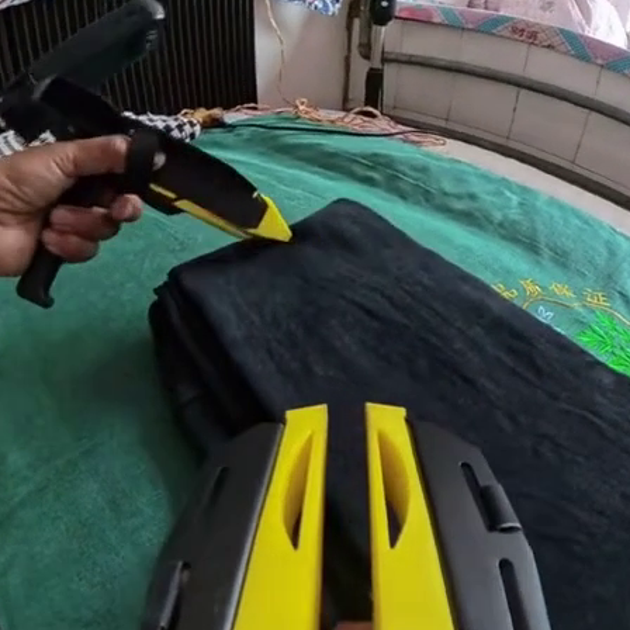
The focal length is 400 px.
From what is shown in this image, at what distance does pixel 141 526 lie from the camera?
0.163 metres

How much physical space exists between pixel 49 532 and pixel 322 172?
1.823ft

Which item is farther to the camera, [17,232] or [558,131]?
[558,131]

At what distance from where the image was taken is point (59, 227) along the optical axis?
20.1cm

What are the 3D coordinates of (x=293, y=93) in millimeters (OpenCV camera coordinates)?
(-78, -703, 1194)

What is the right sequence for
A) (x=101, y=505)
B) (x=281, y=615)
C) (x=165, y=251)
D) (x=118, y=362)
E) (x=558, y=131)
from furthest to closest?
(x=558, y=131)
(x=165, y=251)
(x=118, y=362)
(x=101, y=505)
(x=281, y=615)

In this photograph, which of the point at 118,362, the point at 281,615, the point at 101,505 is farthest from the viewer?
the point at 118,362

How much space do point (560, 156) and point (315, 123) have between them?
74.4 centimetres

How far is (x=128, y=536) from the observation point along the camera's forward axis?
15.9 centimetres

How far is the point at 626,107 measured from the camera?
803mm

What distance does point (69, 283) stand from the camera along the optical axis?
1.134 feet

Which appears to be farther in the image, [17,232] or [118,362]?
[118,362]

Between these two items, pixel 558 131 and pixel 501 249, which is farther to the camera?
pixel 558 131

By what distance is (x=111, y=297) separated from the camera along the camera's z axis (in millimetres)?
322

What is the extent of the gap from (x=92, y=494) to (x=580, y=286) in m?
0.443

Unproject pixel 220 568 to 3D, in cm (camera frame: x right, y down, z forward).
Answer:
(-1.9, 4.6, 6.3)

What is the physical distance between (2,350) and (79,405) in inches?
4.83

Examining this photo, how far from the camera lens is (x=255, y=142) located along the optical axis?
0.712 metres

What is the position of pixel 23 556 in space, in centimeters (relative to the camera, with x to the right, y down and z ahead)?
(-15.4, 10.9, 14.6)

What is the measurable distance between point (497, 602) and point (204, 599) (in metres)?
0.053

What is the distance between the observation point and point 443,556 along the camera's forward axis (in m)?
0.063

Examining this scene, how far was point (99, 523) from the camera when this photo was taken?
0.163 meters

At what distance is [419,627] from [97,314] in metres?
0.324
